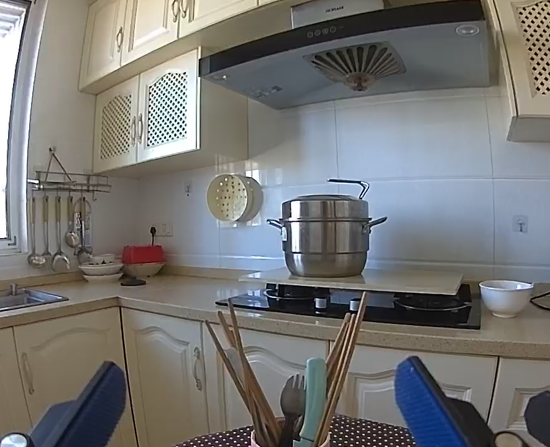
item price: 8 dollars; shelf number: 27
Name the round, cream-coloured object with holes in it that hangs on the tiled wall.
A colander or steamer basket
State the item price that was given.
The item price is 8 dollars.
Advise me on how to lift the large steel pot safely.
Grip both side handles and keep it level, using oven gloves if it may be hot.
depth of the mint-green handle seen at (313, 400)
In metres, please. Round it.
0.37 m
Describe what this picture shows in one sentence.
A kitchen with cream cabinets, a range hood above a gas stove, a steel pot, hanging utensils, and a holder of chopsticks and cutlery in the foreground.
